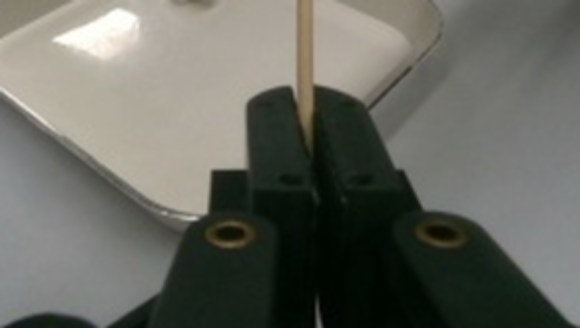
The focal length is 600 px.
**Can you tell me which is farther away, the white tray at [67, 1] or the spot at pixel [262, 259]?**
white tray at [67, 1]

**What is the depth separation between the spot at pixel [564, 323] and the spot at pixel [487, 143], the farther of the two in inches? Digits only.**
6.3

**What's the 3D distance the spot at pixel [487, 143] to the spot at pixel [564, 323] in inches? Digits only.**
6.6

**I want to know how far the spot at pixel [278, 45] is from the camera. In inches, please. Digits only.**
9.6

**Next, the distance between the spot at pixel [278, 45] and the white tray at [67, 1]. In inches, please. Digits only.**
3.7

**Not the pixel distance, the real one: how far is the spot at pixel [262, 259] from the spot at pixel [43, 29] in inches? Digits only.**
8.2

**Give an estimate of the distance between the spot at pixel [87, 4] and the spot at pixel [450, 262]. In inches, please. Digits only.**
9.0

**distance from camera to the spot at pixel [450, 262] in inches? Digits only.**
2.6

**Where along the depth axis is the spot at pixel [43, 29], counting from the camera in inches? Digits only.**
9.4

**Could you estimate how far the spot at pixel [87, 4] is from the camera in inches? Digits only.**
9.9

